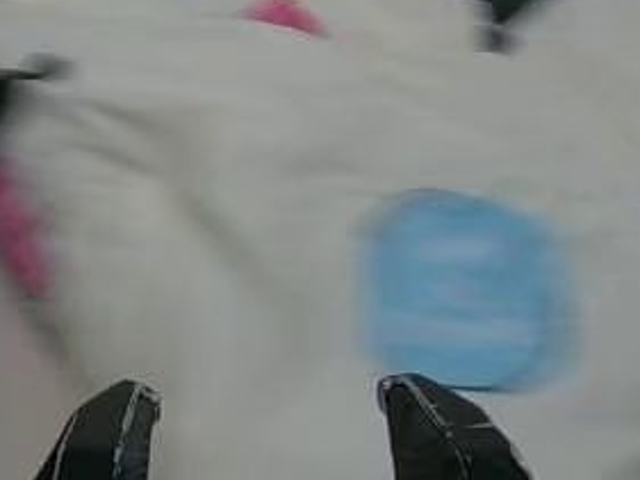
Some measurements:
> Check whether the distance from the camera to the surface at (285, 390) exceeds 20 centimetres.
Yep.
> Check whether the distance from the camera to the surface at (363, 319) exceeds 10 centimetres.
Yep.
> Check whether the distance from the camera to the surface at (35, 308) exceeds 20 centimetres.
Yep.
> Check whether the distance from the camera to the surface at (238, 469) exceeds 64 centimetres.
Nope.
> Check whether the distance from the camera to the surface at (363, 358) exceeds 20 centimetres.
Yep.
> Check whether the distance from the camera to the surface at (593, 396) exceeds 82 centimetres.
Nope.
